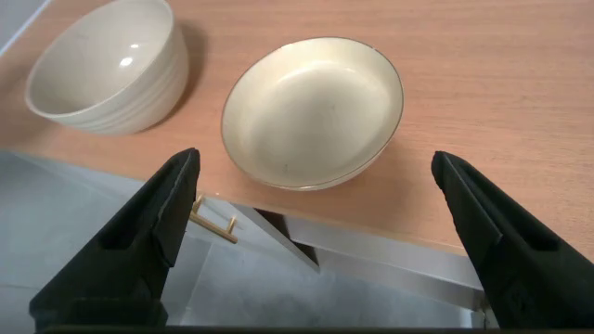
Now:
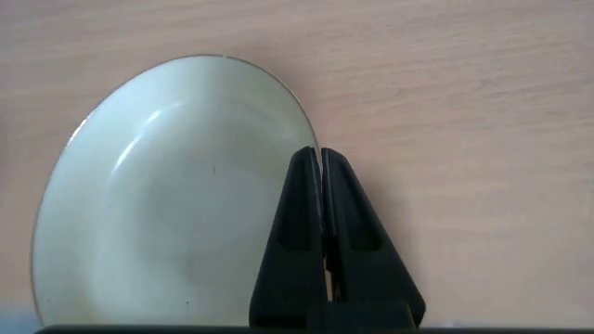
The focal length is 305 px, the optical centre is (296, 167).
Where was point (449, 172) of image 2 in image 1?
[479, 151]
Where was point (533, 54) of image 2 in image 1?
[571, 83]
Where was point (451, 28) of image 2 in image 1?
[510, 55]
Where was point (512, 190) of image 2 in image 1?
[522, 170]
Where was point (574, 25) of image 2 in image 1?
out of view
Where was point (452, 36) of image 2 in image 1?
[509, 61]
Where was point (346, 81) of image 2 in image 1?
[418, 81]
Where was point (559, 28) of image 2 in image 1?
out of view
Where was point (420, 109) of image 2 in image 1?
[469, 108]
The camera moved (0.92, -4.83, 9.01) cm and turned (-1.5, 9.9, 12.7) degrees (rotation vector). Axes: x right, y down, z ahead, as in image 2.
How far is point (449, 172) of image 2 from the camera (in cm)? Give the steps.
In image 1: (479, 151)
Lens distortion: small
With the camera's turn undone = (479, 151) rotated by (1.5, -9.9, -12.7) degrees = (406, 113)
Shift in y = 113 - 172 = -59 px
Pixels from centre = 113 - 167 = -54 px
Depth = (focal length · move down - pixels from centre · move ahead) / shift = (305 · (-4.83) - (-54) · 9.01) / (-59) = (-1473.15 - (-486.54)) / (-59) = -986.61 / (-59) = 16.7 cm
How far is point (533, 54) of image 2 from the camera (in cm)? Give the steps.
In image 1: (571, 83)
Lens distortion: small
With the camera's turn undone = (571, 83) rotated by (1.5, -9.9, -12.7) degrees = (468, 38)
Shift in x = 468 - 533 = -65 px
Pixels from centre = 468 - 296 = 172 px
Depth = (focal length · move right - pixels from centre · move ahead) / shift = (305 · 0.92 - 172 · 9.01) / (-65) = (280.6 - 1549.72) / (-65) = -1269.12 / (-65) = 19.5 cm
